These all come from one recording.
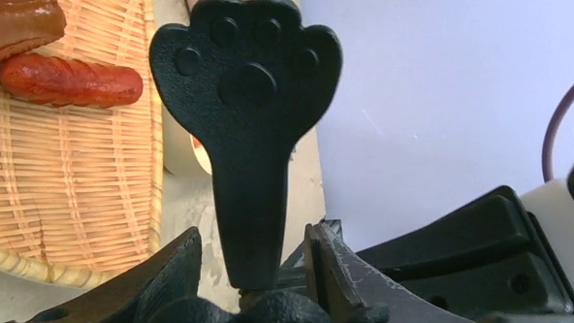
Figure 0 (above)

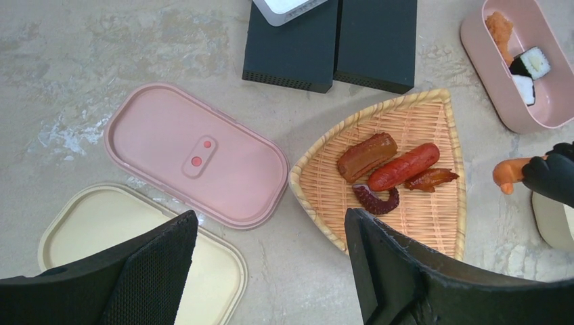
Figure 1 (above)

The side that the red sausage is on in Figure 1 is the right.
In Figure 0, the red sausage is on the left.
